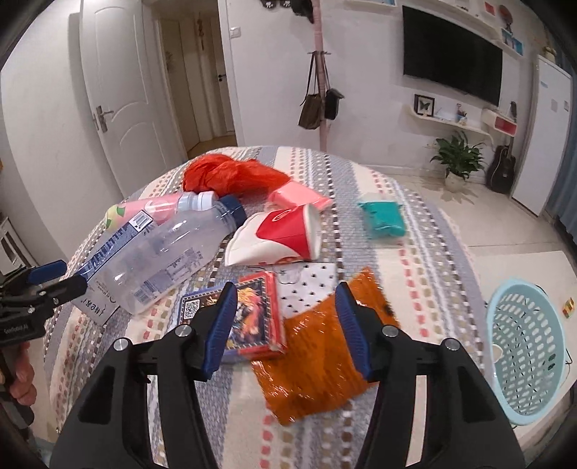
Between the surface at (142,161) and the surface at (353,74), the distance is 1796 millimeters.
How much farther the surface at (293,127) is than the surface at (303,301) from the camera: 1452 millimeters.
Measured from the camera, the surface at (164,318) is 181 millimeters away.
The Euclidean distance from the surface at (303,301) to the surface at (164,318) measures 136 millimeters.
